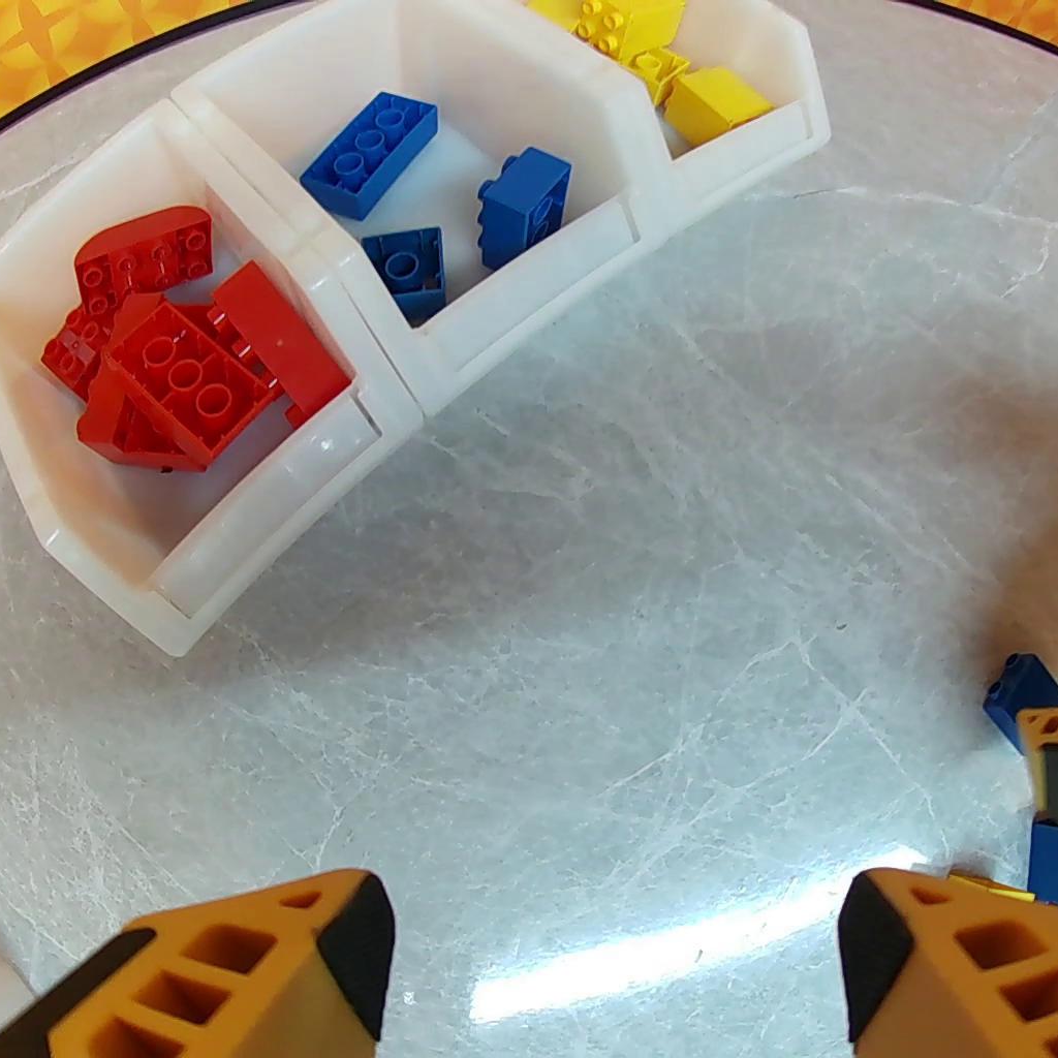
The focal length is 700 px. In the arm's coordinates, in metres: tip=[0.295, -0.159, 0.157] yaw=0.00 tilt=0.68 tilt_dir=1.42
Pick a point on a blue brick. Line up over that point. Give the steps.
Blue brick: pixel (1027, 685)
Where the gripper would land: (513, 765)
Error right in the image ≈ 0.218 m
Error up in the image ≈ 0.020 m
Image right, in the arm's axes = (cos(yaw), sin(yaw)) = (cos(0.00), sin(0.00)) = (1.000, 0.000)
Image up, in the arm's axes = (-sin(yaw), cos(yaw)) = (0.000, 1.000)
Move = error right · image right + error up · image up = 0.218 · (1.000, 0.000) + 0.020 · (0.000, 1.000) = (0.218, 0.020) m
Target = tip + move = (0.295, -0.159) + (0.218, 0.020) = (0.513, -0.139) m
Length of the move = √(0.218² + 0.020²) = 0.219 m
Lined up already (within 0.02 m)? 0.219 ≥ 0.02, so no
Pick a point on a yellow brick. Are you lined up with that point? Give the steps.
Yellow brick: pixel (710, 100)
Where the gripper would land: (513, 765)
Error right in the image ≈ 0.078 m
Error up in the image ≈ 0.288 m
Image right, in the arm's axes = (cos(yaw), sin(yaw)) = (cos(0.00), sin(0.00)) = (1.000, 0.000)
Image up, in the arm's axes = (-sin(yaw), cos(yaw)) = (0.000, 1.000)
Move = error right · image right + error up · image up = 0.078 · (1.000, 0.000) + 0.288 · (0.000, 1.000) = (0.078, 0.288) m
Target = tip + move = (0.295, -0.159) + (0.078, 0.288) = (0.373, 0.129) m
Length of the move = √(0.078² + 0.288²) = 0.298 m
Lined up (within 0.02 m)? 0.298 ≥ 0.02, so no
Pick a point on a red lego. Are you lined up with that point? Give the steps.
Red lego: pixel (159, 251)
Where the gripper would land: (513, 765)
Error right in the image ≈ -0.158 m
Error up in the image ≈ 0.193 m
Image right, in the arm's axes = (cos(yaw), sin(yaw)) = (cos(0.00), sin(0.00)) = (1.000, 0.000)
Image up, in the arm's axes = (-sin(yaw), cos(yaw)) = (0.000, 1.000)
Move = error right · image right + error up · image up = -0.158 · (1.000, 0.000) + 0.193 · (0.000, 1.000) = (-0.158, 0.193) m
Target = tip + move = (0.295, -0.159) + (-0.158, 0.193) = (0.137, 0.034) m
Length of the move = √((-0.158)² + 0.193²) = 0.249 m
Lined up (within 0.02 m)? 0.249 ≥ 0.02, so no
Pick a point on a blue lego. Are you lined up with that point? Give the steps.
Blue lego: pixel (375, 149)
Where the gripper would land: (513, 765)
Error right in the image ≈ -0.071 m
Error up in the image ≈ 0.246 m
Image right, in the arm's axes = (cos(yaw), sin(yaw)) = (cos(0.00), sin(0.00)) = (1.000, 0.000)
Image up, in the arm's axes = (-sin(yaw), cos(yaw)) = (0.000, 1.000)
Move = error right · image right + error up · image up = -0.071 · (1.000, 0.000) + 0.246 · (0.000, 1.000) = (-0.071, 0.246) m
Target = tip + move = (0.295, -0.159) + (-0.071, 0.246) = (0.224, 0.087) m
Length of the move = √((-0.071)² + 0.246²) = 0.256 m
Lined up (within 0.02 m)? 0.256 ≥ 0.02, so no
